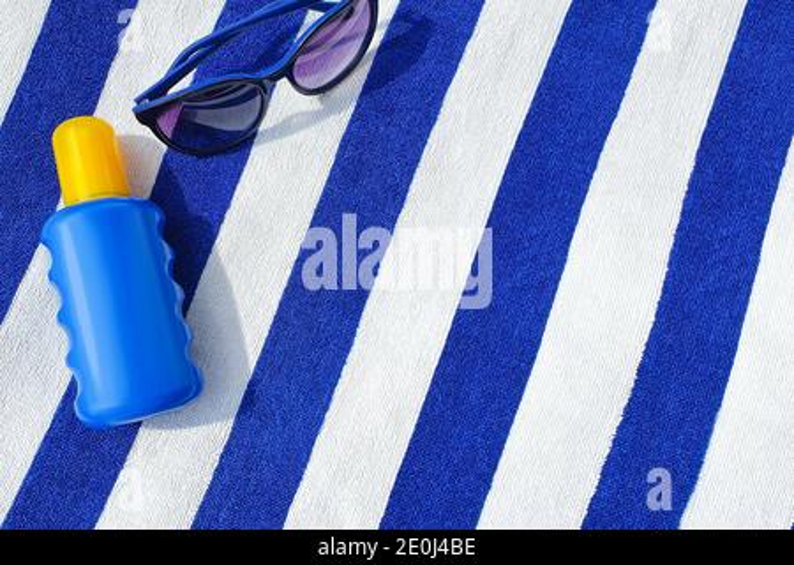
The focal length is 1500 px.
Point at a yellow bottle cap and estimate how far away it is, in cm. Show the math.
Location: (89, 161)
Endpoints: (73, 119), (101, 196)
Apparent size = √((101 - 73)² + (196 - 119)²) = 82 px
Actual size ≈ 4.6 cm
Depth = focal length × actual size / apparent size = 1500 × 4.6 / 82 = 84.1 cm
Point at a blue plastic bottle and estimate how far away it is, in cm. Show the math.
Location: (113, 285)
Endpoints: (78, 119), (142, 419)
Apparent size = √((142 - 78)² + (419 - 119)²) = 307 px
Actual size ≈ 16.8 cm
Depth = focal length × actual size / apparent size = 1500 × 16.8 / 307 = 82.1 cm
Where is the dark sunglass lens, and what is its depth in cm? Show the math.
Location: (214, 117)
Endpoints: (161, 131), (267, 101)
Apparent size = √((267 - 161)² + (131 - 101)²) = 110 px
Actual size ≈ 6.3 cm
Depth = focal length × actual size / apparent size = 1500 × 6.3 / 110 = 85.9 cm
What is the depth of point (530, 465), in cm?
85.9
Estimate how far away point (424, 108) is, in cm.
88.0
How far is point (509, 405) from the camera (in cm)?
86.2
